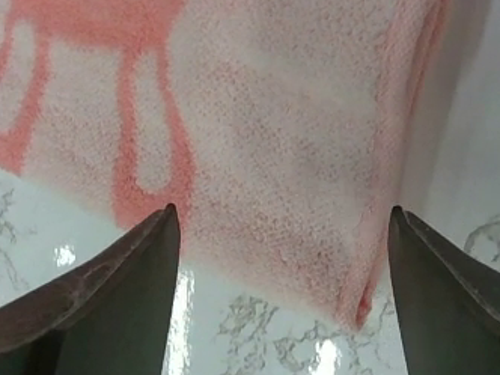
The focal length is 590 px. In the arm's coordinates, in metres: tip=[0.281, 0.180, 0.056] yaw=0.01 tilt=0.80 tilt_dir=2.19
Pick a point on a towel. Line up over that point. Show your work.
Towel: pixel (189, 50)
Going straight down, the gripper lands at: (330, 192)
Offset right in the picture ≈ -0.046 m
Offset up in the picture ≈ 0.040 m
Picture right, in the arm's axes = (cos(yaw), sin(yaw)) = (cos(0.01), sin(0.01)) = (1.000, 0.010)
Picture up, in the arm's axes = (-sin(yaw), cos(yaw)) = (-0.010, 1.000)
Move = offset right × picture right + offset up × picture up = -0.046 × (1.000, 0.010) + 0.040 × (-0.010, 1.000) = (-0.046, 0.040) m
Target = tip + move = (0.281, 0.180) + (-0.046, 0.040) = (0.235, 0.220) m
Length of the move = √((-0.046)² + 0.040²) = 0.061 m
Lined up to begin with (within 0.02 m)? 0.061 ≥ 0.02, so no
